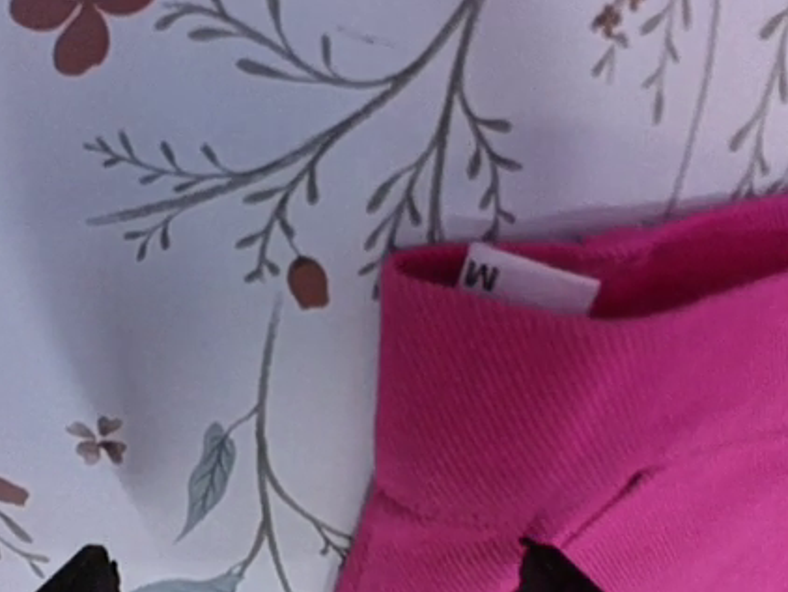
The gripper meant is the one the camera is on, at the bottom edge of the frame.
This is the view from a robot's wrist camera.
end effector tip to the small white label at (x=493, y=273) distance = 5.6cm
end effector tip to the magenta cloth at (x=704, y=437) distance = 7.4cm
